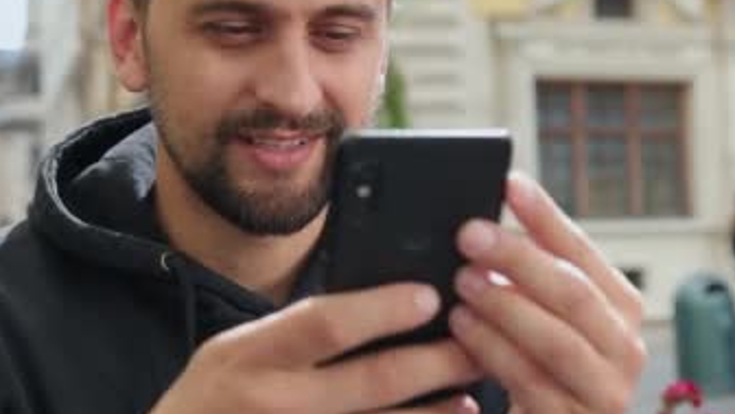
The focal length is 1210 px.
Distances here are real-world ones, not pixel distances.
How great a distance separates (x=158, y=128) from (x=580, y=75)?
46.5ft

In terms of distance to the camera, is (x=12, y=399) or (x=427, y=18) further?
(x=427, y=18)

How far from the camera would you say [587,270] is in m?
1.02

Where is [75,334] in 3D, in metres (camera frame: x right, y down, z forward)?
(-0.34, 0.15, 1.41)

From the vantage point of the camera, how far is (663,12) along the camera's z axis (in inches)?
612

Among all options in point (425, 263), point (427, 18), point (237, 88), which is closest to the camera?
point (425, 263)

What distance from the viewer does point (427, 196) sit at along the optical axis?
99cm

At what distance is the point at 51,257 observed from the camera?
147cm

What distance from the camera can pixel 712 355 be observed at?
9.81 meters

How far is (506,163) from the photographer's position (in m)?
0.99

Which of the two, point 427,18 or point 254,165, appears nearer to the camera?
point 254,165

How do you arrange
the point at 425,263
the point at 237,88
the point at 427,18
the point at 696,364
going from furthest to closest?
the point at 427,18, the point at 696,364, the point at 237,88, the point at 425,263

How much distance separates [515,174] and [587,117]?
14746mm

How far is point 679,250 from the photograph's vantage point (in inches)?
603

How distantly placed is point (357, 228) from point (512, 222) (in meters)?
0.15

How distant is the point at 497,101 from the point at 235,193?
13674 mm

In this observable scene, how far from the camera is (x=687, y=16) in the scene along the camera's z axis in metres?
15.5

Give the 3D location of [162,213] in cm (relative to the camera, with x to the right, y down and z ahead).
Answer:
(-26, 1, 156)

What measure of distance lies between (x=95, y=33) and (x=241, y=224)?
3366 centimetres

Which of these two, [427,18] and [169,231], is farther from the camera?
[427,18]

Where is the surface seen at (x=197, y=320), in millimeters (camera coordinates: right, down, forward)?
(-200, 134, 1443)

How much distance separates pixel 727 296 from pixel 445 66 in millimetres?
5336

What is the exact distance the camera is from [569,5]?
599 inches
